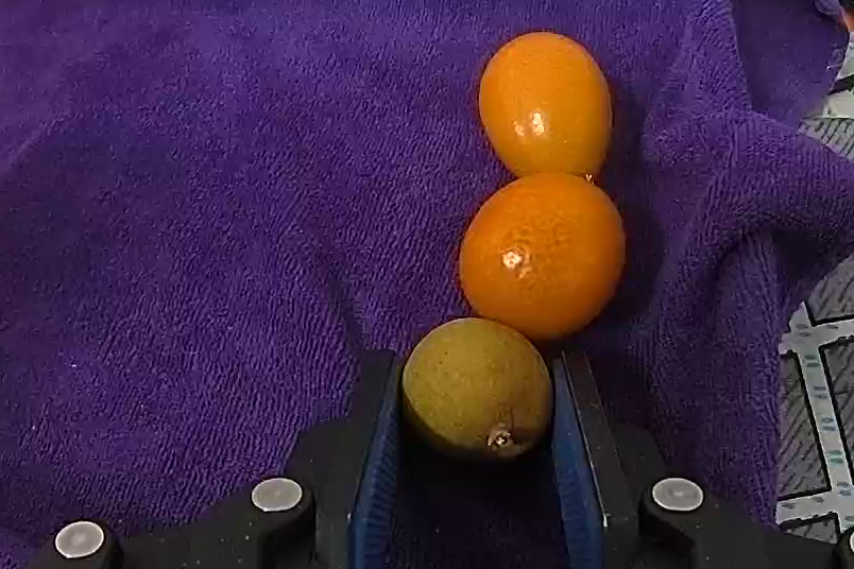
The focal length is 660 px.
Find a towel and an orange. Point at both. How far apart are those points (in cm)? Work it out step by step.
Towel: pixel (207, 169), depth ≈ 16.3 cm
Orange: pixel (544, 245), depth ≈ 11.9 cm
Difference across the image ≈ 8.5 cm
Depth difference = 16.3 - 11.9 = 4.4 cm
Straight-line distance = sqrt(difference across the image^2 + depth difference^2) = sqrt(8.5^2 + 4.4^2) = 9.6 cm
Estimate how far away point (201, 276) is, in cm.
14.3
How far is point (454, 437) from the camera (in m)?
0.101
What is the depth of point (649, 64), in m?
0.173
